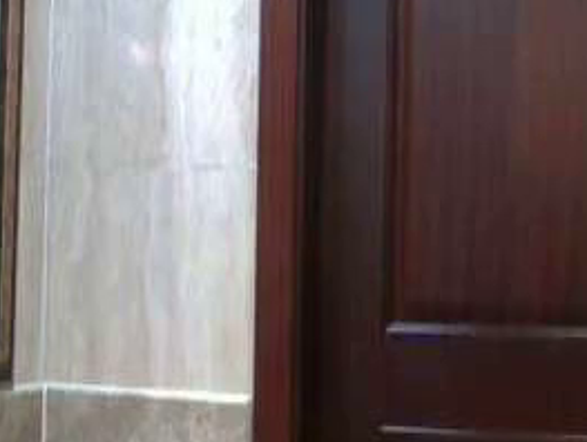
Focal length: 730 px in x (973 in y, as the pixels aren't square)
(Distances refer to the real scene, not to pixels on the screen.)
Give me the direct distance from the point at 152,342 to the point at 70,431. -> 0.18 meters.
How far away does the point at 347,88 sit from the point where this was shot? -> 1.28 meters.
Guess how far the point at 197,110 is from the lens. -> 1.27 meters.
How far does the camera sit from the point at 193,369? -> 1.24 meters.
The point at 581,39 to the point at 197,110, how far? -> 0.65 meters.
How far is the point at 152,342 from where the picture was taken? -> 1.27 meters.
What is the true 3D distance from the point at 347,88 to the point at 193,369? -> 0.44 meters.
